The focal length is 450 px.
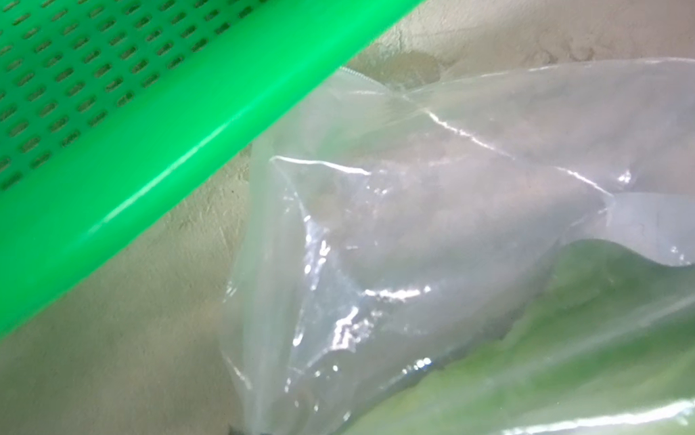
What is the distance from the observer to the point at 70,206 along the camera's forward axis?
0.06 meters

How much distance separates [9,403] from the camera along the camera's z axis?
0.404 ft

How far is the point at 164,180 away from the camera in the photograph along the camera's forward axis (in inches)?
2.50

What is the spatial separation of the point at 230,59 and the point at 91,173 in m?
0.03

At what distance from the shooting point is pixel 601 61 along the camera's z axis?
0.732 ft

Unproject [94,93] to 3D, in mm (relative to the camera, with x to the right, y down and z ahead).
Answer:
(-88, -41, 143)

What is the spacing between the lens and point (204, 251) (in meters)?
0.15

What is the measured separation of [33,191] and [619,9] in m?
0.26

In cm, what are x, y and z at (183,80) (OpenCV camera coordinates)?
(-2.6, -2.0, 6.8)

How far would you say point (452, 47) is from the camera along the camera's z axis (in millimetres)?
201

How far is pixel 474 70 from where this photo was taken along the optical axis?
0.661 feet

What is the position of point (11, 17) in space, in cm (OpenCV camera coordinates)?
(-11.9, -6.7, 13.8)

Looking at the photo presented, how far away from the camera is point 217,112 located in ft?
0.22

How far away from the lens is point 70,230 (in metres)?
0.06
